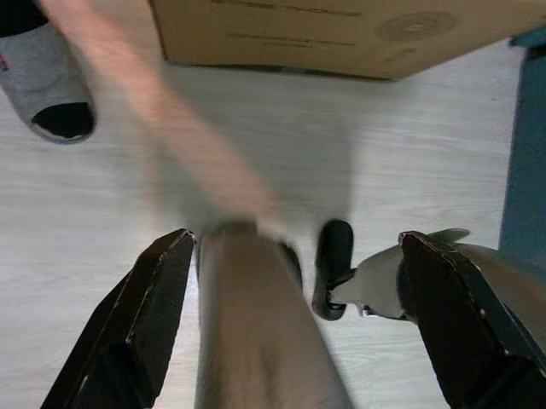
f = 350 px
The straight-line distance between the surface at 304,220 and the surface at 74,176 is 38.7 cm.
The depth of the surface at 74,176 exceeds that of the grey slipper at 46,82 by 8.8 cm.
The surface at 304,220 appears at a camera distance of 61.3 cm.
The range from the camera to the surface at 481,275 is 8.2 cm.
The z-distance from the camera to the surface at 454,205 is 63.5 cm.
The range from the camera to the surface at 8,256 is 54.8 cm.
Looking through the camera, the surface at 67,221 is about 55.5 cm away.
